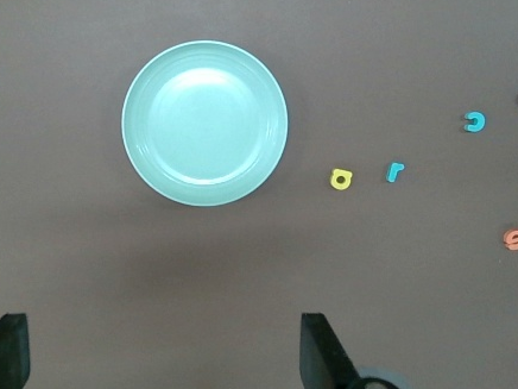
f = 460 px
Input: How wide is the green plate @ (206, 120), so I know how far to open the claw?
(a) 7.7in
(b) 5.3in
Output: (a)
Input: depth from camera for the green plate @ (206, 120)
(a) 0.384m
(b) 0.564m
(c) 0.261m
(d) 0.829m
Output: (b)
